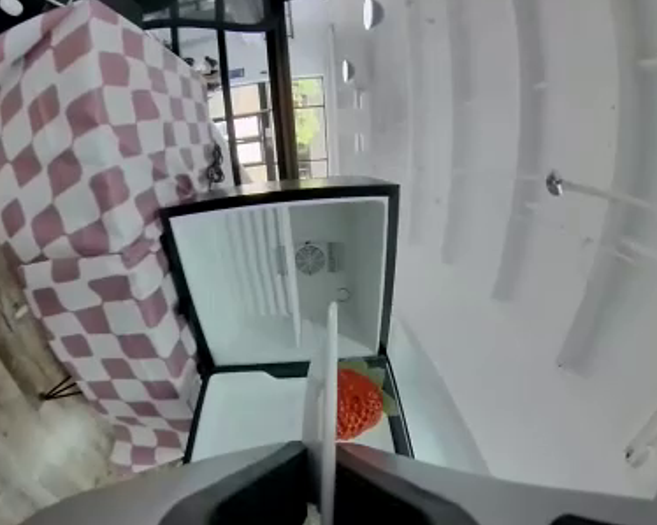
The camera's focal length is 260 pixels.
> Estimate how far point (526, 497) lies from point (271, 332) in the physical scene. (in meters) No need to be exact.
0.72 m.
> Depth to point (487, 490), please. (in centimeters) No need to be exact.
5 cm.
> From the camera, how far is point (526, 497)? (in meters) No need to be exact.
0.05 m.
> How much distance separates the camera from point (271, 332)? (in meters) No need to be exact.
0.72 m.
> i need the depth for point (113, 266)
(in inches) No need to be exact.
15 in.
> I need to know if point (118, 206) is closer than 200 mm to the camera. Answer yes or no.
No.
